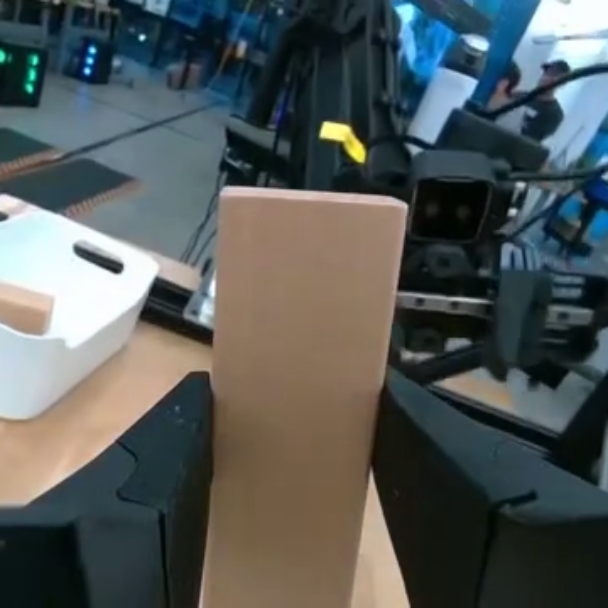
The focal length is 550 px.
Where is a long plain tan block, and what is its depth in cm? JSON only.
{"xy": [309, 244], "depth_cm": 8.4}
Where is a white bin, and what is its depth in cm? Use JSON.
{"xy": [5, 369], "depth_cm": 37.0}
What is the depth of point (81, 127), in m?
4.076
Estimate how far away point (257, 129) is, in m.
0.997
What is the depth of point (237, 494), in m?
0.101
